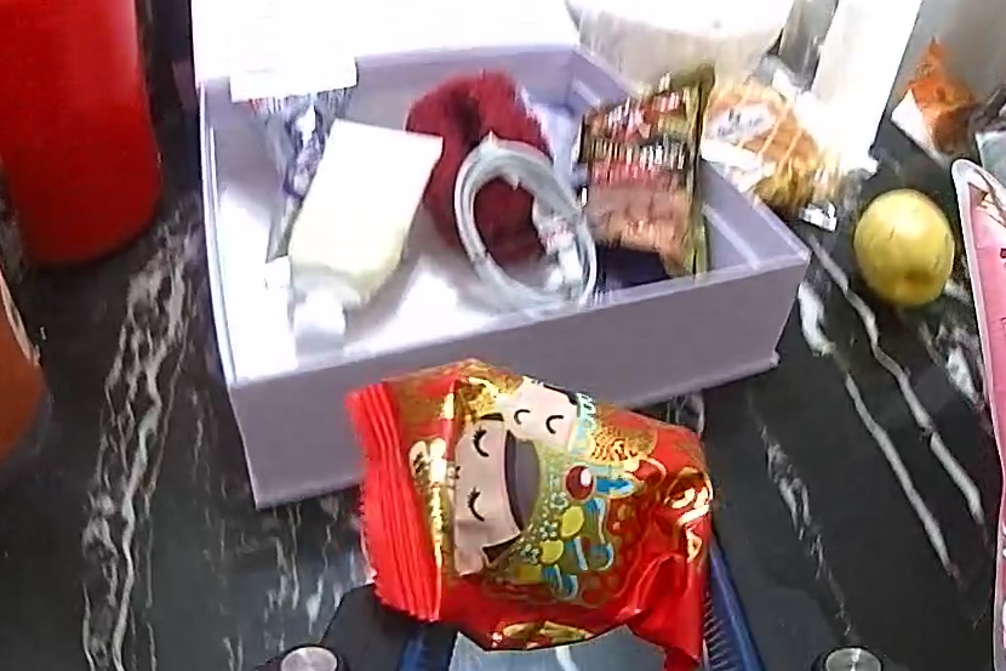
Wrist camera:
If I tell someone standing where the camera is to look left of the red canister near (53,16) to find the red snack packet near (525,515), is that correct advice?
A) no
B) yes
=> A
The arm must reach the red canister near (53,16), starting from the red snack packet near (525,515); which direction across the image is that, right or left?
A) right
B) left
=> B
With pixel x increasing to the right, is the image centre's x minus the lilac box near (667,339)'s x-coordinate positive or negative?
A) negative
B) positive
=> A
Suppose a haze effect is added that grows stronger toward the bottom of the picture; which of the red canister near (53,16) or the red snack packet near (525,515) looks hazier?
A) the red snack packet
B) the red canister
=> A
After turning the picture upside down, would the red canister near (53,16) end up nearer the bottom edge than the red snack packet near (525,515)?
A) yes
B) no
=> A
